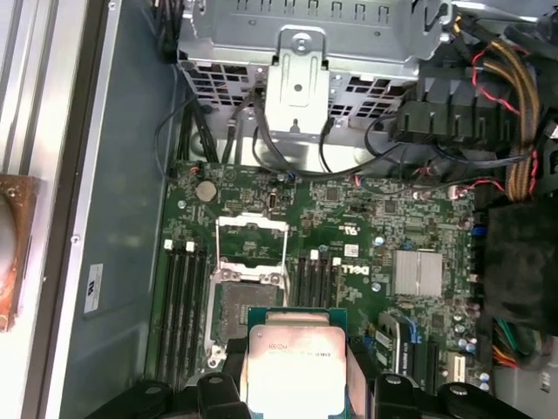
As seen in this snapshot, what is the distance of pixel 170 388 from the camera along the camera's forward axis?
0.338 feet

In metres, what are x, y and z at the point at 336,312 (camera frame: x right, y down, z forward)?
(0.028, 0.047, 0.163)

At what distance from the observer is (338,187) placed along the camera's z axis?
0.343 meters

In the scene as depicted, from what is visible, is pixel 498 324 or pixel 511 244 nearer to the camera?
pixel 511 244

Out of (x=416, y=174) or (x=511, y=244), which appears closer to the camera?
(x=511, y=244)

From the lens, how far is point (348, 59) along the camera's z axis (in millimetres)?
273

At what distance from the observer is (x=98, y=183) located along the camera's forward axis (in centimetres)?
20.0

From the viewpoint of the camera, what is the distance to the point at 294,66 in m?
0.270

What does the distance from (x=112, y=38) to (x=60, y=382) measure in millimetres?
191

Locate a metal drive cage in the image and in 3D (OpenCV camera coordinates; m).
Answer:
(301, 51), at (0.019, -0.127, 0.272)

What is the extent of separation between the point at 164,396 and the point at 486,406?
0.092m

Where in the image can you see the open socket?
(236,300)

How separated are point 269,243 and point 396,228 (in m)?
0.125

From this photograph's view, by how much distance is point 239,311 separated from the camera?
32.6 cm

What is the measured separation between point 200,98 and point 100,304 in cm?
21.4

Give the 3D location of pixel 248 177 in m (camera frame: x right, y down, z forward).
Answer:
(-0.029, -0.035, 0.343)

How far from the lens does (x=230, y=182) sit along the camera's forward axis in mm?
343

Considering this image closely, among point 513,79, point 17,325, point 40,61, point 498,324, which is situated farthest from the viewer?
point 40,61

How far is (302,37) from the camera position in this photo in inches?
10.74
